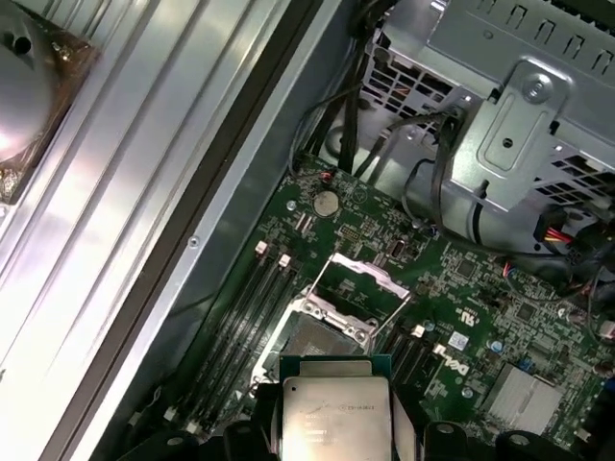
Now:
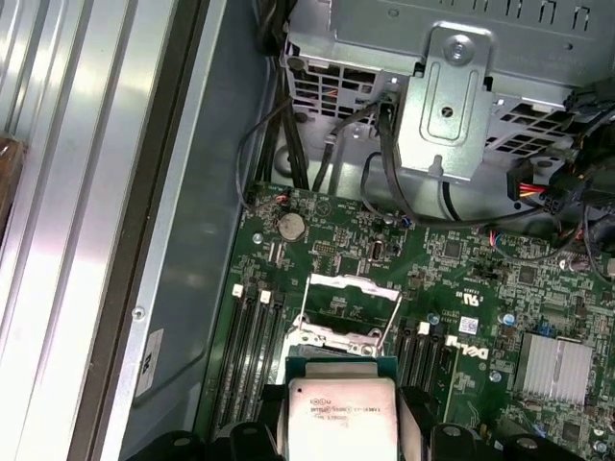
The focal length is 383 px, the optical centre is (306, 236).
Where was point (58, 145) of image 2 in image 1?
[128, 62]
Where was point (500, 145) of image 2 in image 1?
[541, 186]
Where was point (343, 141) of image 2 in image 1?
[396, 139]
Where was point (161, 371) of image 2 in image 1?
[183, 298]
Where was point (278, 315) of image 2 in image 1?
[290, 280]
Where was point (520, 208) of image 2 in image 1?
[539, 250]
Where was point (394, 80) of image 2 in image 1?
[468, 98]
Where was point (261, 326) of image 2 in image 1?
[272, 285]
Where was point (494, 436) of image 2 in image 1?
hidden
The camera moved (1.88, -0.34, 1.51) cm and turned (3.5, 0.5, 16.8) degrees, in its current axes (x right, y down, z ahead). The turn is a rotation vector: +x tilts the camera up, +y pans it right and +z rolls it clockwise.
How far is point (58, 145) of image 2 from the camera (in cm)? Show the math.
Same point in image 1: (128, 62)
Lens distortion: small
Without the rotation = (128, 62) rotated by (-3.5, -0.5, -16.8) degrees = (89, 146)
Shift in x = 89 − 58 = 31 px
Pixels from centre = 89 − 306 = -217 px
Depth = (focal length × move right − pixels from centre × move ahead) ÷ shift = (383 × 1.88 − (-217) × 1.51) ÷ 31 = (720.04 − (-327.67)) ÷ 31 = 1047.71 ÷ 31 = 33.8 cm
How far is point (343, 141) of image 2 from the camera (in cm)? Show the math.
Same point in image 1: (396, 139)
Lens distortion: small
Without the rotation = (396, 139) rotated by (-3.5, -0.5, -16.8) degrees = (363, 142)
Shift in x = 363 − 343 = 20 px
Pixels from centre = 363 − 306 = 57 px
Depth = (focal length × move right − pixels from centre × move ahead) ÷ shift = (383 × 1.88 − 57 × 1.51) ÷ 20 = (720.04 − 86.07) ÷ 20 = 633.97 ÷ 20 = 31.7 cm
